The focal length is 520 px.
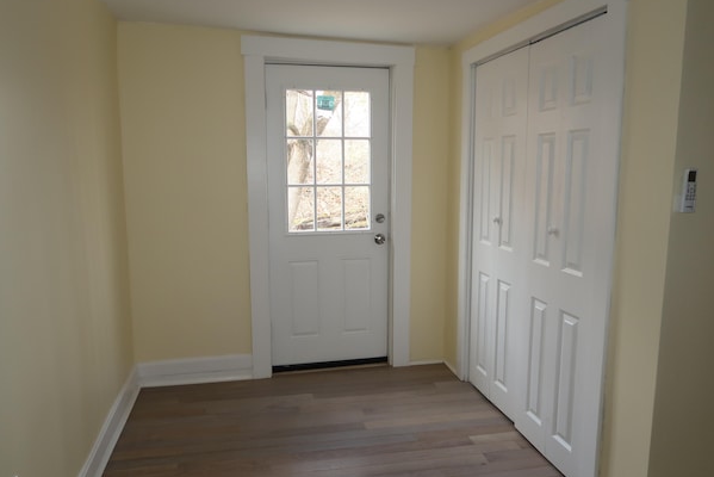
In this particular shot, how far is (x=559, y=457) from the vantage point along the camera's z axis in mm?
2419

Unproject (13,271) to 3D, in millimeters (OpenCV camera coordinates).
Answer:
(-1047, 100, 1568)

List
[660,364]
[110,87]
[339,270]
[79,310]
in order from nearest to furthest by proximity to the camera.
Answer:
[660,364] → [79,310] → [110,87] → [339,270]

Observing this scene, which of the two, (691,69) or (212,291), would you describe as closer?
(691,69)

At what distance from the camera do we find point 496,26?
114 inches

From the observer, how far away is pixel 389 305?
3673mm

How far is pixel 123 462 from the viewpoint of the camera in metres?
2.47

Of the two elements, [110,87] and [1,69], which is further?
[110,87]

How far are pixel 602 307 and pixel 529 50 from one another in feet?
4.38

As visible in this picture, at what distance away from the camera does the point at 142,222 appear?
3.18 meters

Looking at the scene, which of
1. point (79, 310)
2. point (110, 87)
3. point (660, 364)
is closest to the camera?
point (660, 364)

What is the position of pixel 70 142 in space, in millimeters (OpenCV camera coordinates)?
(-1189, -399, 2138)

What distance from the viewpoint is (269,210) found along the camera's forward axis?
3.41m

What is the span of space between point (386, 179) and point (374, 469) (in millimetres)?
1871

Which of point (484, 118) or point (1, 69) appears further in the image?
point (484, 118)

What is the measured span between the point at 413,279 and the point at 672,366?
1944 mm

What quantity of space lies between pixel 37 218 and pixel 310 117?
1941mm

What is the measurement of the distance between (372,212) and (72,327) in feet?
6.62

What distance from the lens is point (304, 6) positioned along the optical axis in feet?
8.71

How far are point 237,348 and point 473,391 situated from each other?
61.4 inches

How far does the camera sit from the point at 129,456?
2.52m

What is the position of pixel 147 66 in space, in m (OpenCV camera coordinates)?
(-1.25, -1.03, 3.07)

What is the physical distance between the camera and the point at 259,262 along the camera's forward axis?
3353mm
